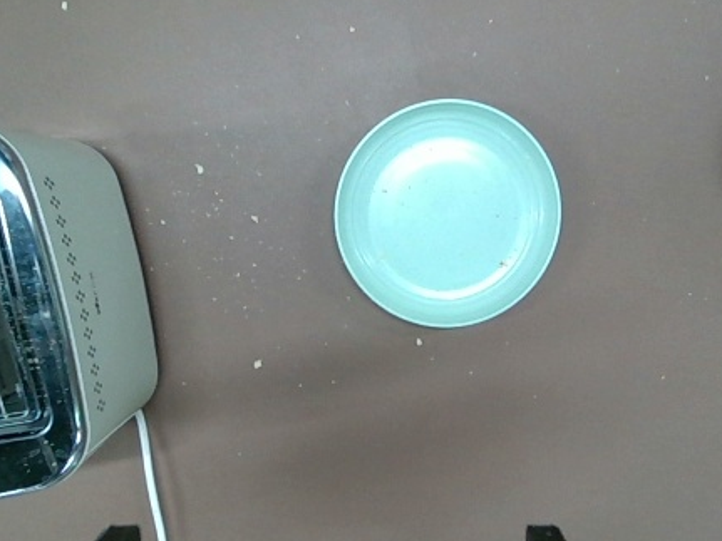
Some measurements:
1. After exchanging the two side halves of this picture, would the right half contain the toaster?
yes
2. Facing the same way as the lens, would the toaster be off to your left or right?
left
